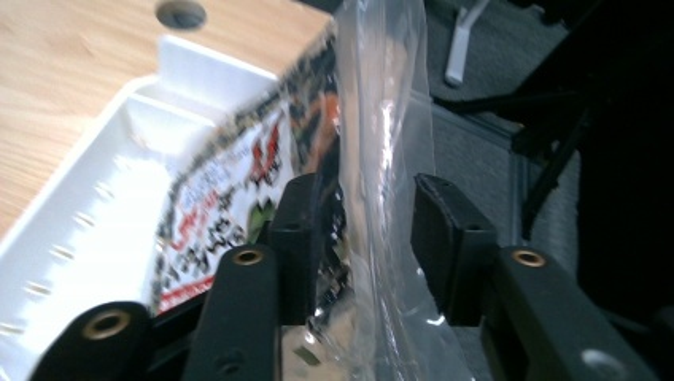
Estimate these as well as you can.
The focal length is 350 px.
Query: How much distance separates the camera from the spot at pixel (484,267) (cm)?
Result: 7.5 cm
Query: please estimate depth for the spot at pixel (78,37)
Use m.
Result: 0.317 m
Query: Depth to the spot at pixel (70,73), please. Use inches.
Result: 11.8 in
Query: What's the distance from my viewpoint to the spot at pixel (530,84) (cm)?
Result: 109.2 cm
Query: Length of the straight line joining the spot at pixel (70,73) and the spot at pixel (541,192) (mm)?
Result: 1161 mm
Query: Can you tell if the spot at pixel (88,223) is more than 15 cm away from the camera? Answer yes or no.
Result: Yes
